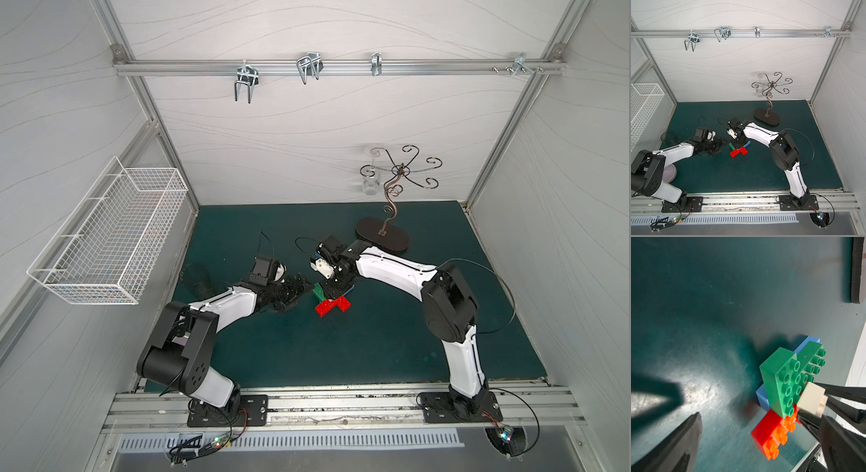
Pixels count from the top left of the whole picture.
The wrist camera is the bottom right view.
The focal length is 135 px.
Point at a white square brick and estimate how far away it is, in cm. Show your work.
Position in the image: (811, 400)
Edges: (808, 412), (819, 386)
Apparent size = sqrt((819 - 808)^2 + (412 - 386)^2) = 28 px
True size ≈ 3.0 cm
Depth = focal length * true size / apparent size = 135 * 3.0 / 28 = 14.5 cm
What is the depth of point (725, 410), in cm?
13.0
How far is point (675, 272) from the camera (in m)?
0.076
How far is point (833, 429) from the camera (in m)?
0.079
